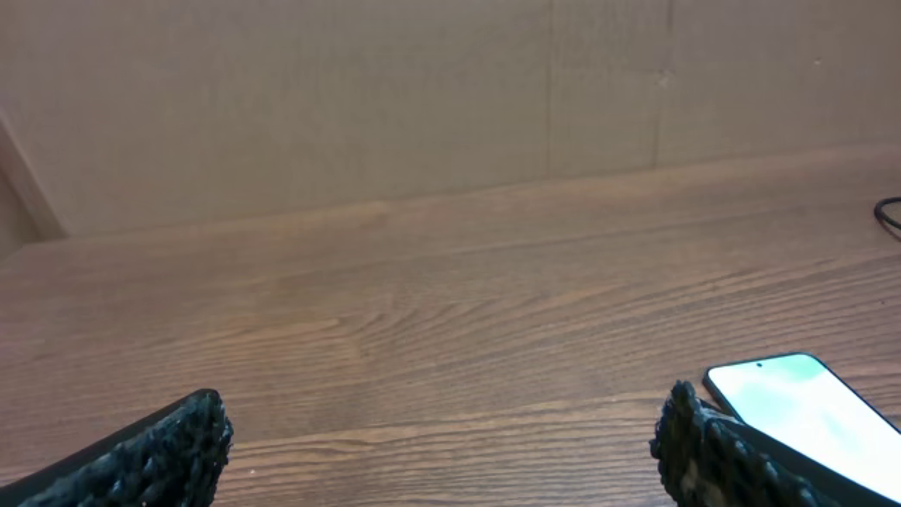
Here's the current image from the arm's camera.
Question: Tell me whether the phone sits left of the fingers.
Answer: no

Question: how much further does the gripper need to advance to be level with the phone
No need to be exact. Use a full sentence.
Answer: Only counting the approach direction, the phone is forward of the fingertip plane by 0.14 m.

